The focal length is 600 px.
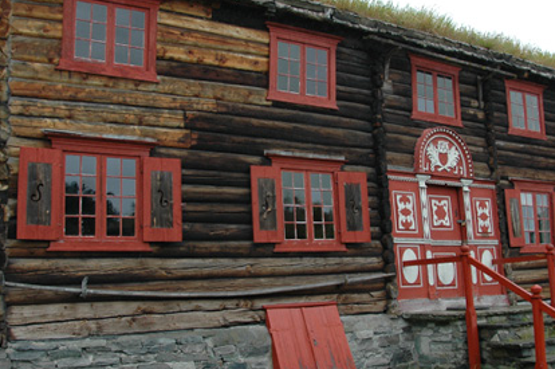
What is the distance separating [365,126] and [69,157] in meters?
5.66

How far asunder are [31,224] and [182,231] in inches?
86.7

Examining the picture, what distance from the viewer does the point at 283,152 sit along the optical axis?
10.3 metres

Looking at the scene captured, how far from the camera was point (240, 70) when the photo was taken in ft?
33.7

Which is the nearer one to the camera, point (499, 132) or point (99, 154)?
point (99, 154)

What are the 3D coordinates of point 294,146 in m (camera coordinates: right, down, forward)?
(0.30, -0.66, 10.62)

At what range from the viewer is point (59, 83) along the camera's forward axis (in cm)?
869

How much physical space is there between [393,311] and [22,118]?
23.5 ft

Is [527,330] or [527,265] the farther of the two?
[527,265]

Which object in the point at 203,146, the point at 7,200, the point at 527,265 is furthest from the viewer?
the point at 527,265

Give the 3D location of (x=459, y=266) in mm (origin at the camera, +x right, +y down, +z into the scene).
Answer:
(3817, 1717, 12654)

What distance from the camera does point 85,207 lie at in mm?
8573

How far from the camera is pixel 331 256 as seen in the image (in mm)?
10765

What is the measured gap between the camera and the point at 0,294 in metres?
7.89

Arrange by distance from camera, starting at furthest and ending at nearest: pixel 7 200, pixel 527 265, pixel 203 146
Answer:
pixel 527 265
pixel 203 146
pixel 7 200

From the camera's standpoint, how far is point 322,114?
438 inches

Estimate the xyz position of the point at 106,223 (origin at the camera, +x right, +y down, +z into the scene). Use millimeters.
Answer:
(-2463, 560, 8685)

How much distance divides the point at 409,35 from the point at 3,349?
9186mm

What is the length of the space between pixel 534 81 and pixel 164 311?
10.9 meters

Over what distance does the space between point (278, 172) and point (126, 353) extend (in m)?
3.79

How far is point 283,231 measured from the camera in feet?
33.4

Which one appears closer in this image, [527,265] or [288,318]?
[288,318]

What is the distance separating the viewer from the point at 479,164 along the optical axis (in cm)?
1338
